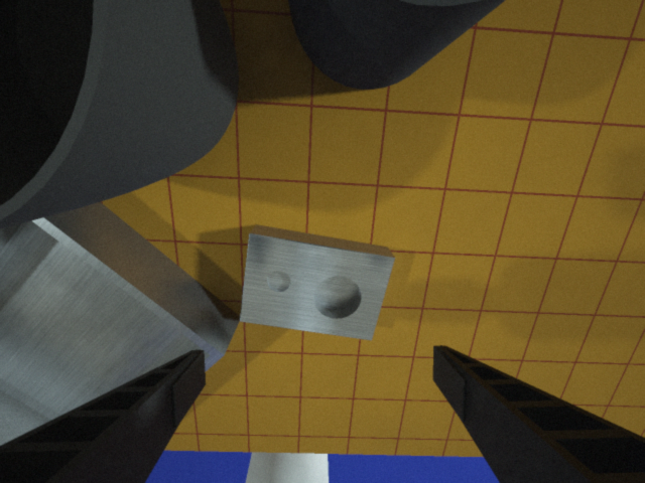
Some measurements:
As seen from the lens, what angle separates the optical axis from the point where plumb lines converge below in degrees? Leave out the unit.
18
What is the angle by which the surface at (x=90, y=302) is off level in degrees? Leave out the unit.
0
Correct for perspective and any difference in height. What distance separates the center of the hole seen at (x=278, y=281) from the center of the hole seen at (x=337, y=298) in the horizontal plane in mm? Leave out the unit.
41
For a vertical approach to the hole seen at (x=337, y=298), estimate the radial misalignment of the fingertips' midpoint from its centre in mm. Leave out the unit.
12
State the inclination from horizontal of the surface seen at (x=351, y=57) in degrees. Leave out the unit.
90
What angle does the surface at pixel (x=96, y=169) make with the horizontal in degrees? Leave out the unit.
90
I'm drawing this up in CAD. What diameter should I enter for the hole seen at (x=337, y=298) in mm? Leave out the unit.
32
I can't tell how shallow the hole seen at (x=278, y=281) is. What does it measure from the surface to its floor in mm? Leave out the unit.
3
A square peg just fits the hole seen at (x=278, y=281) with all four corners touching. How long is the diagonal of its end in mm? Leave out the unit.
15
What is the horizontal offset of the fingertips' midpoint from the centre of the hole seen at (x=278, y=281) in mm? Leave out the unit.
29
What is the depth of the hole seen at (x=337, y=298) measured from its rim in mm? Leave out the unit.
11
